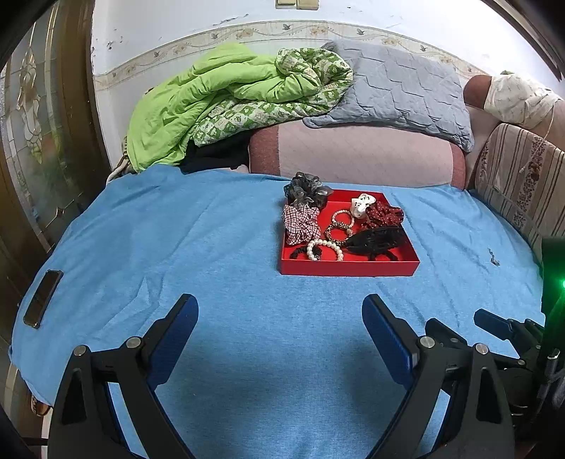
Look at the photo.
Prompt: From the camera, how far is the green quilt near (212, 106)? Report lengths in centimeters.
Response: Close to 62 cm.

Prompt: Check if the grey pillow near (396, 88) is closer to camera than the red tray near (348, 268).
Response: no

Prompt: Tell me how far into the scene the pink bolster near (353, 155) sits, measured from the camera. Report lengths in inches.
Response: About 24 in from the camera.

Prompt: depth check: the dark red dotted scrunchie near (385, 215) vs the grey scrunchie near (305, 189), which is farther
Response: It would be the grey scrunchie.

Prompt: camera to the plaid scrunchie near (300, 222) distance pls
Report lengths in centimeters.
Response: Depth: 40 cm.

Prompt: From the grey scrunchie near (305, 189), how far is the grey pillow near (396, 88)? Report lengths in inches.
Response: Best guess: 20 in.

